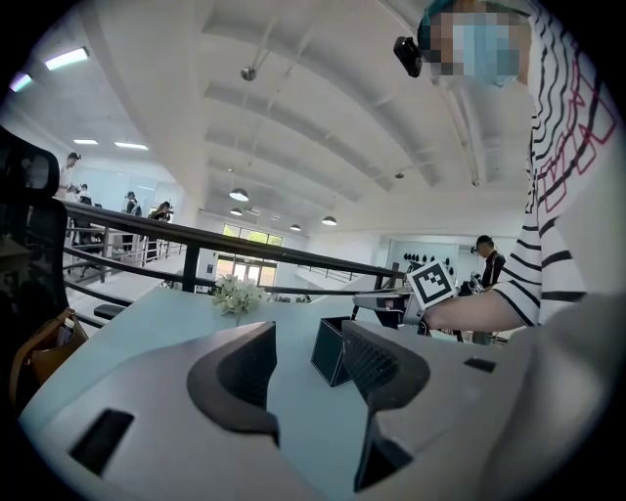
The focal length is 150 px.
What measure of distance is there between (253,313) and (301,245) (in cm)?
727.2

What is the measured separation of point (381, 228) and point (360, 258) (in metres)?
1.390

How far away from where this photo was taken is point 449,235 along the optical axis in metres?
3.255

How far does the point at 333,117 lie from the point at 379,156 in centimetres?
160.1

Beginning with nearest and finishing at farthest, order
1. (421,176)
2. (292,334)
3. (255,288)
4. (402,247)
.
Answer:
(292,334), (255,288), (421,176), (402,247)

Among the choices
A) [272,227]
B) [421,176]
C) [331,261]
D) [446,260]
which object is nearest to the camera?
[331,261]

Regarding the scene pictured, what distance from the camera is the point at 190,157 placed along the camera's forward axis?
303.9 centimetres

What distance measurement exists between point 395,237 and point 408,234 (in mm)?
847

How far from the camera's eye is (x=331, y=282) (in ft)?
21.299

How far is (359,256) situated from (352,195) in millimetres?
2520

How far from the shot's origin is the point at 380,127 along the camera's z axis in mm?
2223

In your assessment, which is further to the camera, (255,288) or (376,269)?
(376,269)

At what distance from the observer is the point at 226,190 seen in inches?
224.24

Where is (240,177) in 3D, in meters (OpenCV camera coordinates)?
(-2.765, -2.763, 4.973)

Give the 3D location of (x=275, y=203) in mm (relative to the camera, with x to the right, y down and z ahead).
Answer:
(-1732, -2178, 6560)

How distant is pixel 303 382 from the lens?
24.5 cm

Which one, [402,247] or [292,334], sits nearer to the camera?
[292,334]

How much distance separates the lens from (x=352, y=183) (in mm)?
5043

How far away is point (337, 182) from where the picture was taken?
5210 millimetres

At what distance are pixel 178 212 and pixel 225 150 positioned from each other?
2.509m

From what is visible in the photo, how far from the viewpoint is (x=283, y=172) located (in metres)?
4.837

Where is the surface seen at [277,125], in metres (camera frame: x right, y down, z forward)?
(-0.858, -3.019, 2.909)

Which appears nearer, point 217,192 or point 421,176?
point 421,176
